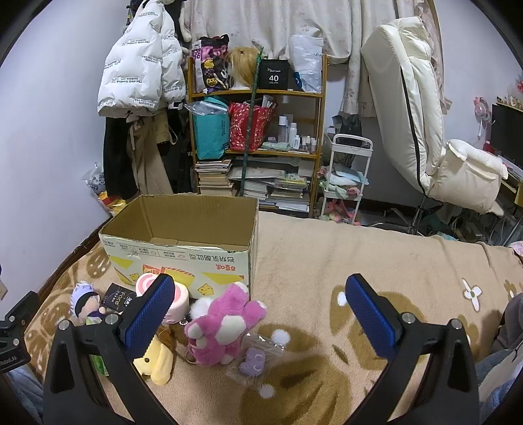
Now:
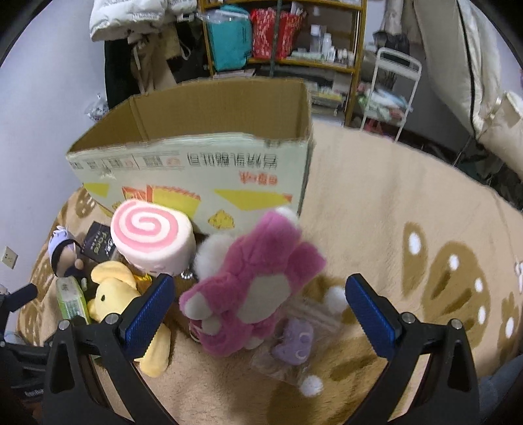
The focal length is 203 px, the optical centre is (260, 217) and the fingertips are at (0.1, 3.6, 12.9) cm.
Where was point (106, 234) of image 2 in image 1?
[125, 293]
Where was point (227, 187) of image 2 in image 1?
[209, 271]
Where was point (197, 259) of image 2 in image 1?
[192, 311]
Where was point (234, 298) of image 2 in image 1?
[214, 326]
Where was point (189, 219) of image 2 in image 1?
[186, 288]
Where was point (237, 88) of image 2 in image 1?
[215, 202]
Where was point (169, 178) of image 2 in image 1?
[177, 264]
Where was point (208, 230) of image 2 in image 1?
[197, 295]
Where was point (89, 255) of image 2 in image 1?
[109, 306]
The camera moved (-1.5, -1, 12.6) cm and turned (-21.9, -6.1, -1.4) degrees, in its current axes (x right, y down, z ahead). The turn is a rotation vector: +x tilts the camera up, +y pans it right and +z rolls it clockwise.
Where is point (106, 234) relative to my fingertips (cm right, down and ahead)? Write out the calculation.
Same point in image 1: (125, 293)
Lens distortion: noticeable, but triangulation still works here
Without the rotation = (125, 293) rotated by (21.9, 6.1, 1.4) degrees = (160, 207)
Shift in x = 160 − 106 = 54 px
Pixels from centre = 160 − 260 = -100 px
Depth = (focal length × move right − pixels from centre × move ahead) ÷ shift = (203 × (-1.5) − (-100) × 12.6) ÷ 54 = (-304.5 − (-1260)) ÷ 54 = 955.5 ÷ 54 = 17.7 cm
Right of the camera ≈ -17.2 cm
Down from the camera ≈ 1.9 cm
Offset = (right, down, depth) − fingertips = (-17.2, 1.9, 17.7) − (0.1, 3.6, 12.9) = (-17.3, -1.7, 4.8) cm
Between the fingers? no
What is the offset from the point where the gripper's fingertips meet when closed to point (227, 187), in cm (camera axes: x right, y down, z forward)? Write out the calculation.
Same point in image 1: (209, 271)
Lens distortion: small
Without the rotation = (209, 271) rotated by (21.9, 6.1, 1.4) degrees = (232, 191)
Shift in x = 232 − 227 = 5 px, too small to triangulate
Estimated depth ≈ 13.7 cm
Right of the camera = (x − centre x) × depth ÷ focal length = (227 − 260) × 13.7 ÷ 203 = -2.2 cm
Down from the camera = (y − centre y) × depth ÷ focal length = (187 − 217) × 13.7 ÷ 203 = -2.0 cm
Offset = (right, down, depth) − fingertips = (-2.2, -2.0, 13.7) − (0.1, 3.6, 12.9) = (-2.3, -5.6, 0.8) cm
Between the fingers? no
